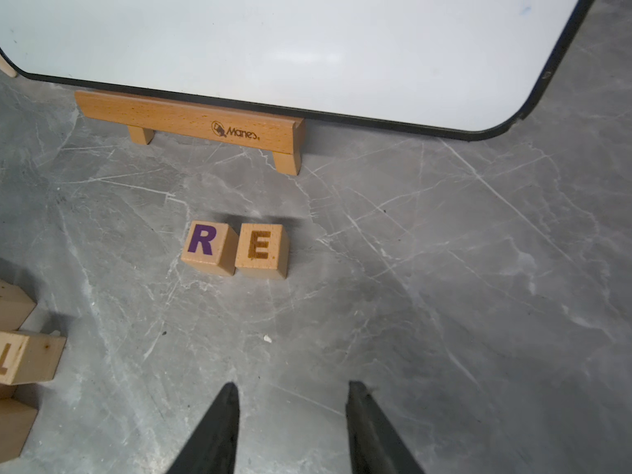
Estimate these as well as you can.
Is my end effector aligned on the wooden stand seen at (273, 132) inside 4.5 centimetres? Reply YES or NO.
NO
How far does the wooden stand seen at (273, 132) lie from the point of view of this shot? Roughly is fine.
approximately 18 centimetres
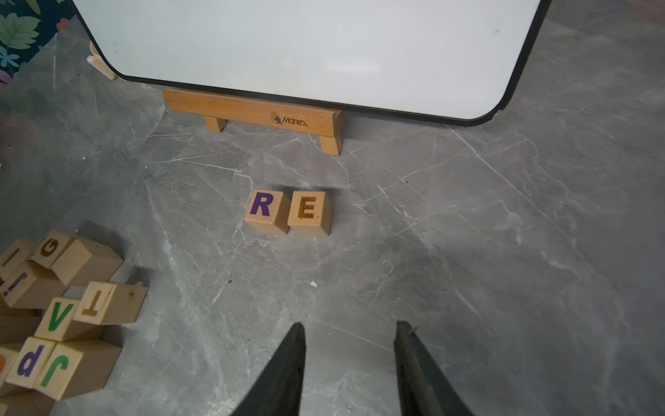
How far does the wooden stand seen at (220, 107) lie from the point of view of this shot? Roughly is fine.
approximately 22 centimetres
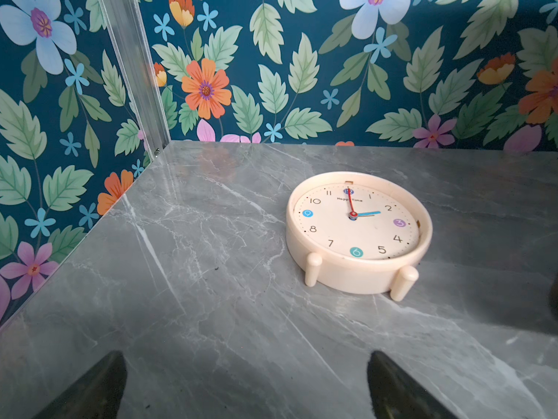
How far does the clock lie from the point of view of this shot? Roughly is fine.
approximately 22 centimetres
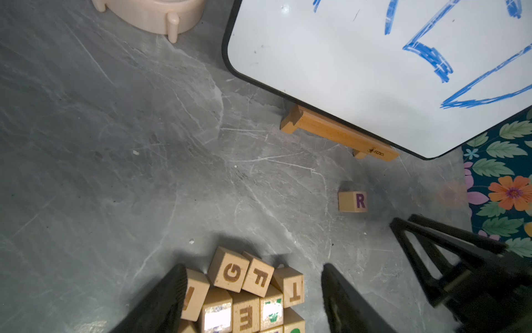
How far does the wooden stand seen at (303, 119) lie from the point of view of this shot? Roughly is fine.
approximately 22 centimetres
